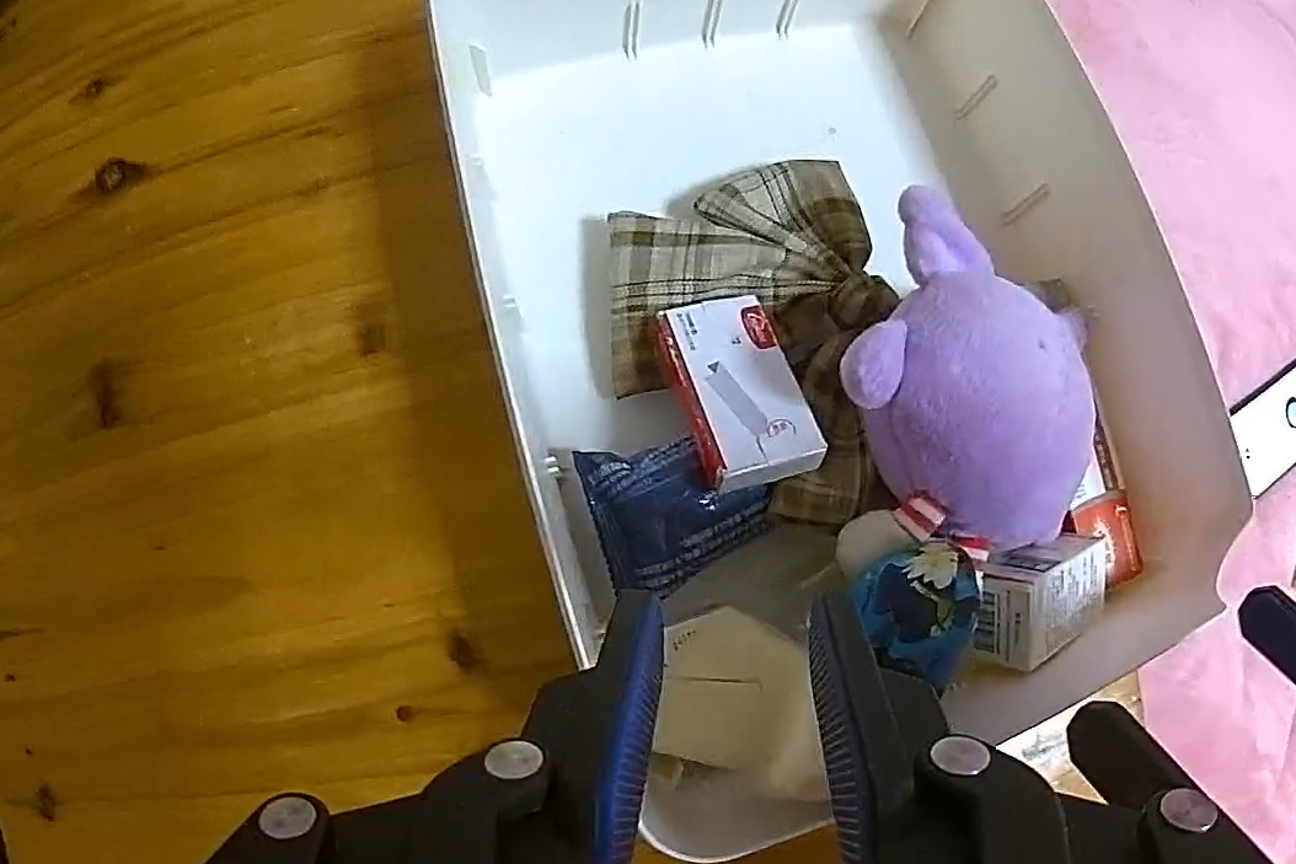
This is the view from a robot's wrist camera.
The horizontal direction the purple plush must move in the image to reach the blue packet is left.
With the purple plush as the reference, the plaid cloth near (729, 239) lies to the left in the picture.
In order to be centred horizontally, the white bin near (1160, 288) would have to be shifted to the left.
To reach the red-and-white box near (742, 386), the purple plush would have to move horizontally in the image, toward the left.
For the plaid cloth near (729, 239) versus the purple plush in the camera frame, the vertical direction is up.
